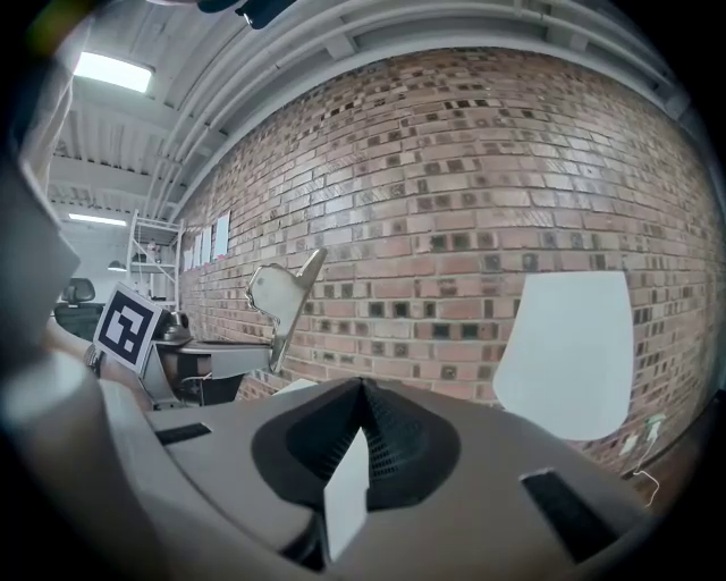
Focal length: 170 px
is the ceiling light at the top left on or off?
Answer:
it's on
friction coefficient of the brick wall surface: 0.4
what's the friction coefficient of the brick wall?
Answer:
0.4
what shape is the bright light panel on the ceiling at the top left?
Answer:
it looks like a rectangle.
What distance is the spot at 292,258 from the camera at?
Answer:
Estimated at 62.7 cm.
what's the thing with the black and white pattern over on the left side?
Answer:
it's a square marker tag with a black and white pattern.
